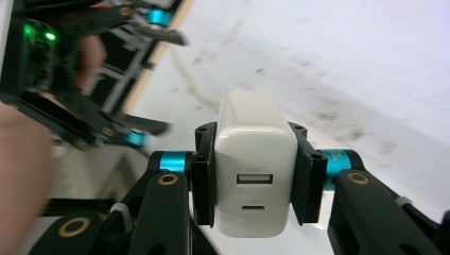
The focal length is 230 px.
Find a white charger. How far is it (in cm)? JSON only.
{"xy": [255, 146], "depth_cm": 8.2}
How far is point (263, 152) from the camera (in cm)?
8.3
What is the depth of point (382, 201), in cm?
6.0
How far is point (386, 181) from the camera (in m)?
0.23
